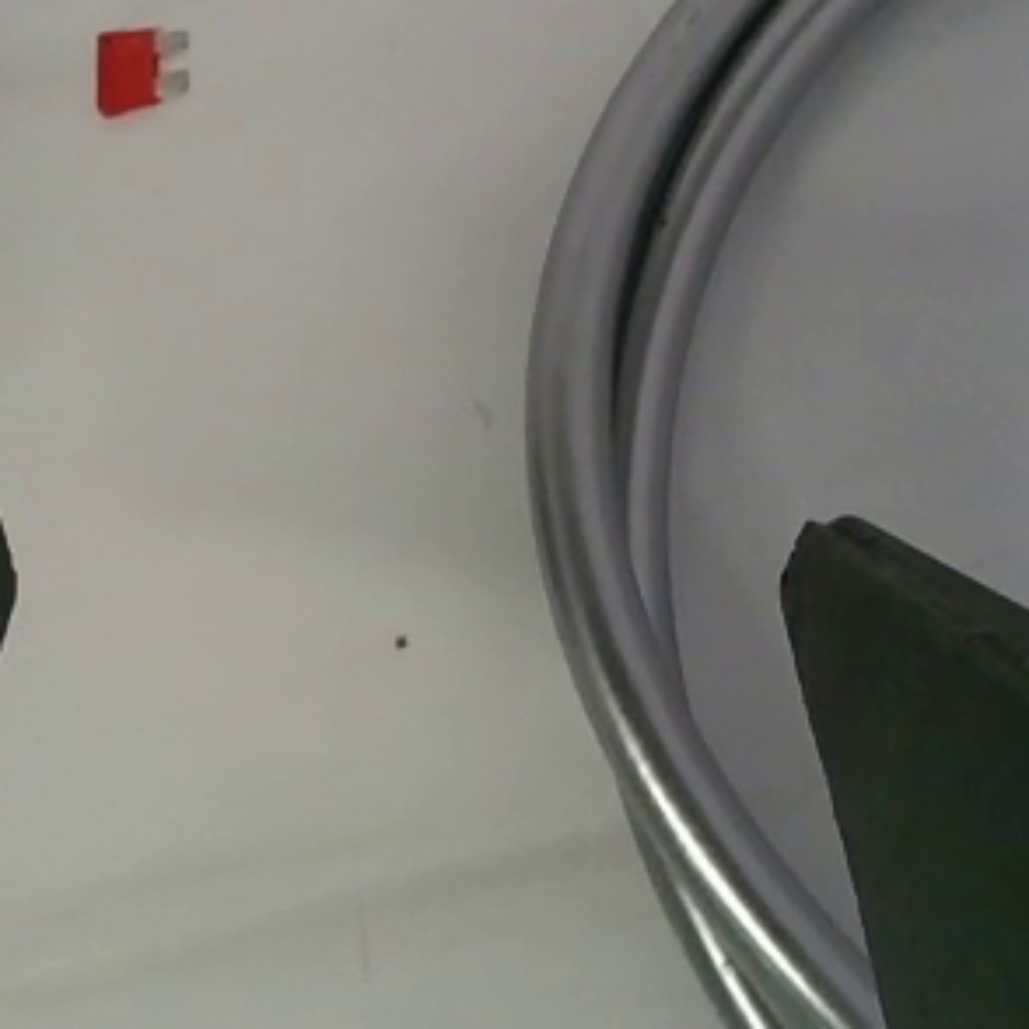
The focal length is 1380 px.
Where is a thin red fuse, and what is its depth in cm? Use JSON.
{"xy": [138, 78], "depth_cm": 29.1}
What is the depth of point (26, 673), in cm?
25.8
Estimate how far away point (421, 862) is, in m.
0.229
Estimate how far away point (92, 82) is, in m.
0.294
